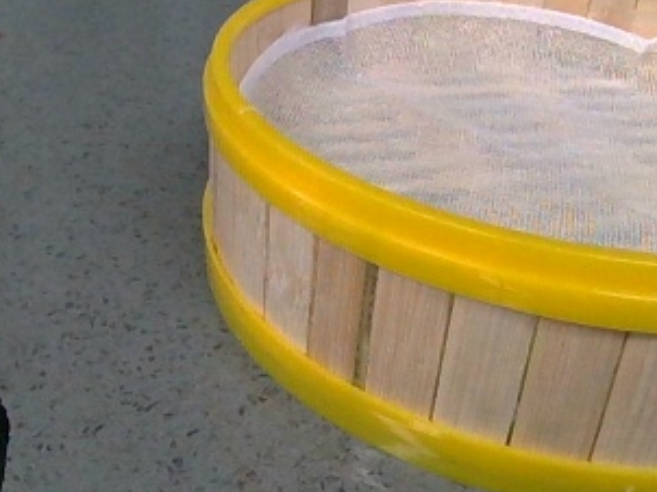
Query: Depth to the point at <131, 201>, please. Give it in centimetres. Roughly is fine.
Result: roughly 30 centimetres
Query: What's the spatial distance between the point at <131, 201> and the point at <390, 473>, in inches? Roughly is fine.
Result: roughly 6 inches
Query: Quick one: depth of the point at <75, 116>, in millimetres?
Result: roughly 357 millimetres
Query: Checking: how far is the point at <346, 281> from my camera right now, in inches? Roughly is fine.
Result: roughly 8 inches
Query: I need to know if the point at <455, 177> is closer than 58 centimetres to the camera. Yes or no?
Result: yes
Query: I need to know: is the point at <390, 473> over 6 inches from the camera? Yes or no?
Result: yes
